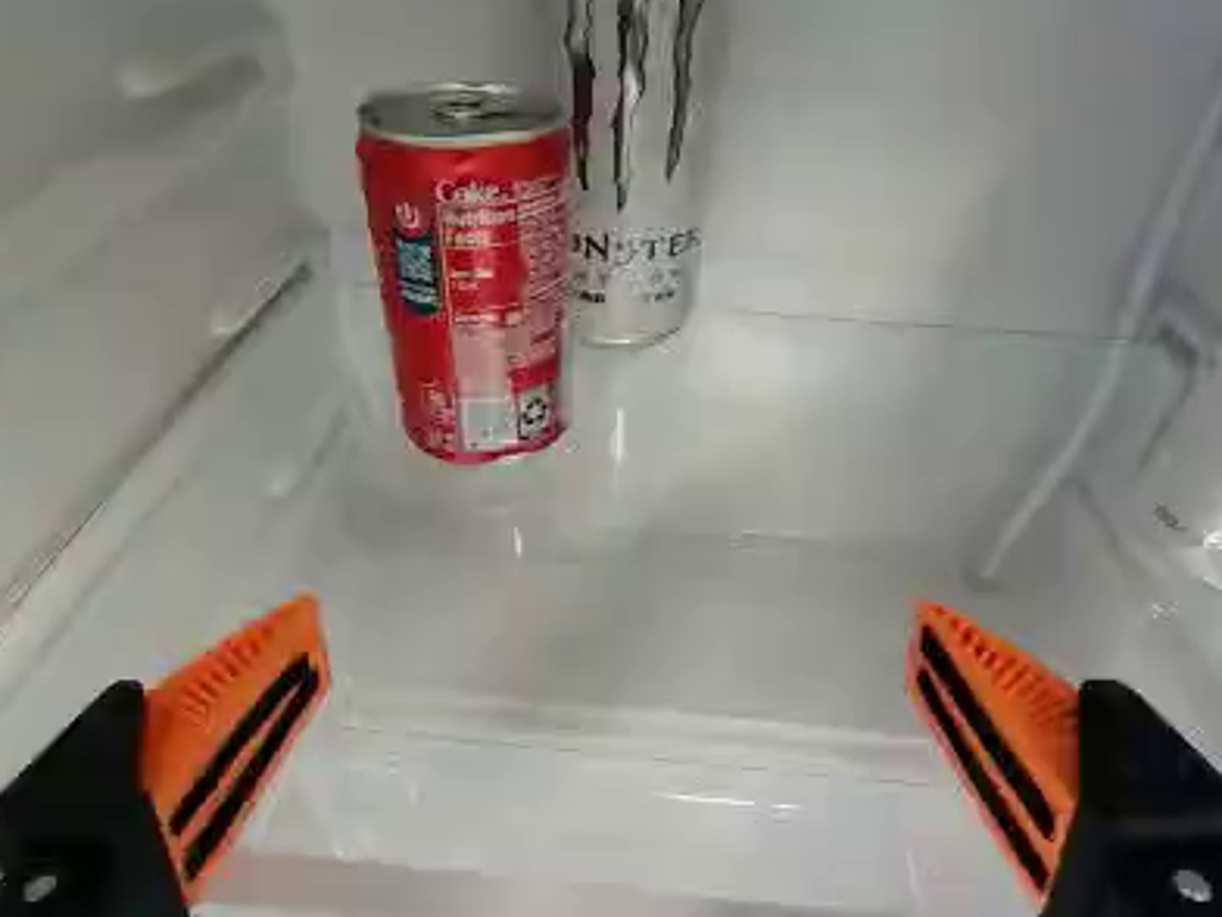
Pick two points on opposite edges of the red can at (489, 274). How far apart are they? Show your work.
Physical size ≈ 5.1 cm
Edge pixels: (378, 274), (565, 274)
Size in pixels = 565 - 378 = 187 px
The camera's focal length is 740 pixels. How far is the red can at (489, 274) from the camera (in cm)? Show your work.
Distance from the camera = focal length · physical size / size in pixels = 740 · 5.1 / 187 = 20.2 cm
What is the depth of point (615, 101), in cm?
23.1
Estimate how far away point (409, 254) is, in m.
0.19
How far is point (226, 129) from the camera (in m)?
0.27
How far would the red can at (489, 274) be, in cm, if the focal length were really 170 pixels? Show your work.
Distance from the camera = focal length · physical size / size in pixels = 170 · 5.1 / 187 = 4.6 cm
